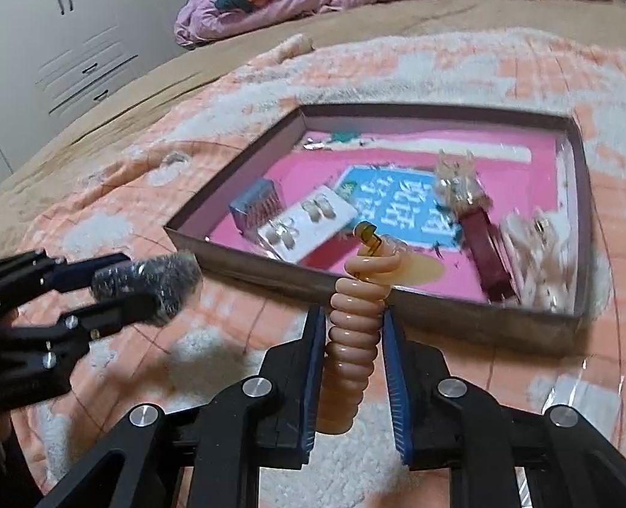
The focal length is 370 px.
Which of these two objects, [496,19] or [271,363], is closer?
[271,363]

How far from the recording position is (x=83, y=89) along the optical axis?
1859 mm

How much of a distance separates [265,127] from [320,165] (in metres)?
0.153

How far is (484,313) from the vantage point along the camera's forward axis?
166mm

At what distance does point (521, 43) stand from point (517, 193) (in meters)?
0.491

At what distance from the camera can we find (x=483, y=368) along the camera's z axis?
0.180m

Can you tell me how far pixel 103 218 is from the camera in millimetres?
435

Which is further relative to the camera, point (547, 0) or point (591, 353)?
point (547, 0)

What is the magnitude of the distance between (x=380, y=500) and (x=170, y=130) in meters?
0.635

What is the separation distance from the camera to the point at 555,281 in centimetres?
17.1

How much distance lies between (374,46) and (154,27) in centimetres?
230.5

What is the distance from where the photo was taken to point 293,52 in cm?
75.2

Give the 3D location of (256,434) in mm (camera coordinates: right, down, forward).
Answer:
(-12, 37, 70)

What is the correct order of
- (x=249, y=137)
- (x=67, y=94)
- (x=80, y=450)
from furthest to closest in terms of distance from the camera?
1. (x=67, y=94)
2. (x=249, y=137)
3. (x=80, y=450)

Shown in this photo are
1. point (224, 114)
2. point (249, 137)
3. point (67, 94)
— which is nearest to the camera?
point (249, 137)

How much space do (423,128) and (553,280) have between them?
232 millimetres

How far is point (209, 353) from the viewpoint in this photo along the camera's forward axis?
0.789 ft

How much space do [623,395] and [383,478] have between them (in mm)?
132

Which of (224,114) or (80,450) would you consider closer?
(80,450)

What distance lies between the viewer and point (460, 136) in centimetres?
32.9

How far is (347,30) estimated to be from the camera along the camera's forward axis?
892mm

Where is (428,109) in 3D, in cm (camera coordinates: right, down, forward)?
(11.4, -14.4, 33.9)

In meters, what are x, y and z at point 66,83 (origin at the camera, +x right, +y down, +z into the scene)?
(-1.568, -0.995, 1.746)
